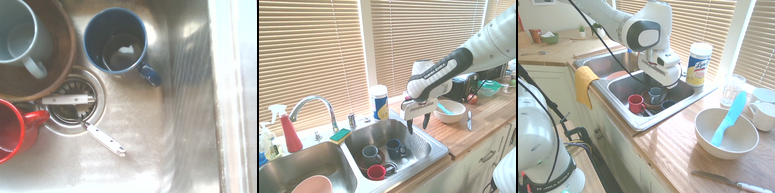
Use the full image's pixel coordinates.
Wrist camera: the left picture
**How far away does the dark blue mug at pixel (116, 41) sit from the point where this was shot?**
42.4 centimeters

**How far away does the brown wooden bowl at pixel (60, 60) sit from the point where this was shot?**
43.4 centimeters

**How far away does pixel (62, 16) sit from the point where this was shot?**
40.3 centimeters

**How far away does pixel (65, 174) sit from the point where this was shot?**
42.8 centimeters

